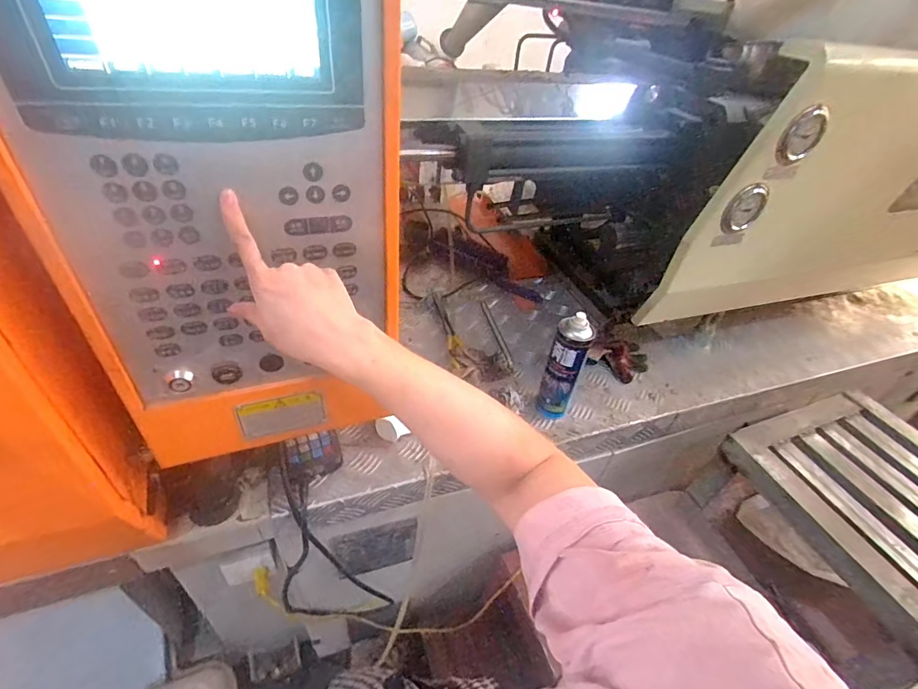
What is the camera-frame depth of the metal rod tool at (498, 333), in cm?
104.5
